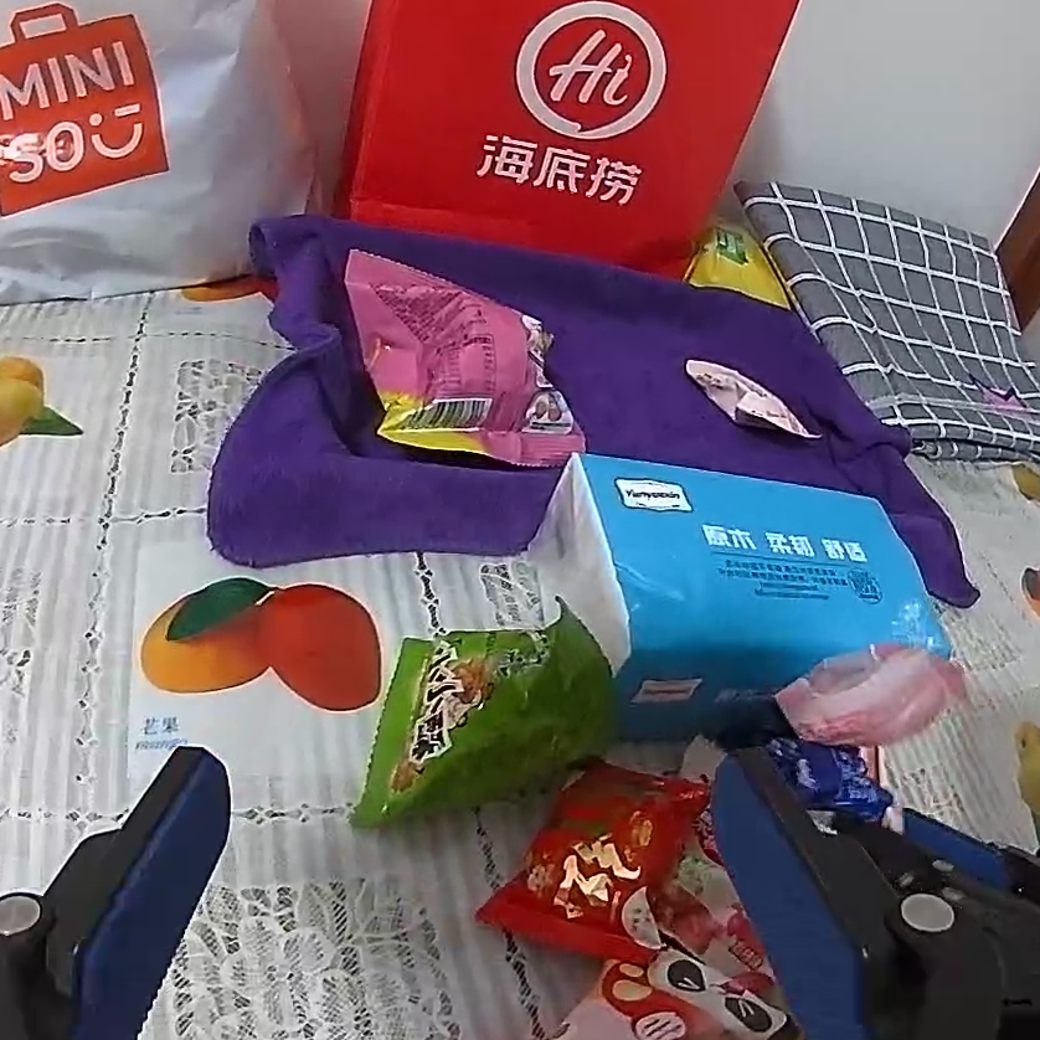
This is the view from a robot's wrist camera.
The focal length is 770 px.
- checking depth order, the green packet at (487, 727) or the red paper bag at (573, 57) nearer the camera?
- The green packet
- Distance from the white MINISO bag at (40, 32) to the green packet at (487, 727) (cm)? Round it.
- 34 cm
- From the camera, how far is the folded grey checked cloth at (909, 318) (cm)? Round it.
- 53 cm
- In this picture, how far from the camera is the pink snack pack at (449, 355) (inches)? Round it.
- 12 in
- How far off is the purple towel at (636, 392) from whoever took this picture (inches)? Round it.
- 16 in
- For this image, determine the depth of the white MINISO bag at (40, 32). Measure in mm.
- 239 mm
